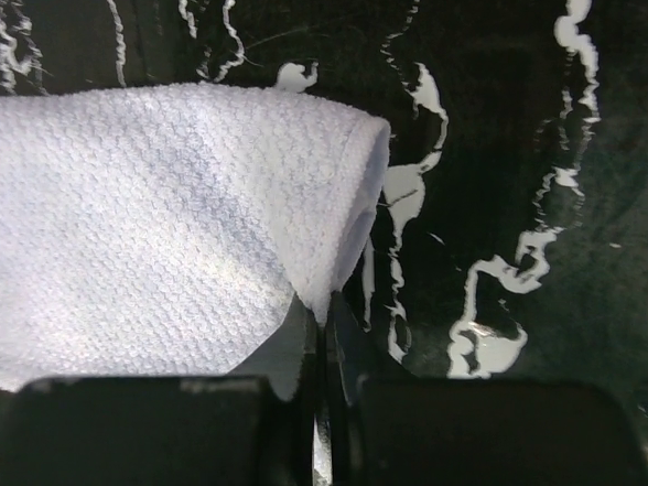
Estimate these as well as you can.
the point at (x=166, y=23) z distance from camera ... 14 centimeters
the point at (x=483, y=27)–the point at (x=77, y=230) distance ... 15 centimeters
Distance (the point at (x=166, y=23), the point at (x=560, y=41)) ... 12 centimeters
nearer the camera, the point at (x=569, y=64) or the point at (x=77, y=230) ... the point at (x=569, y=64)
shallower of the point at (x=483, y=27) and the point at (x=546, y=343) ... the point at (x=483, y=27)
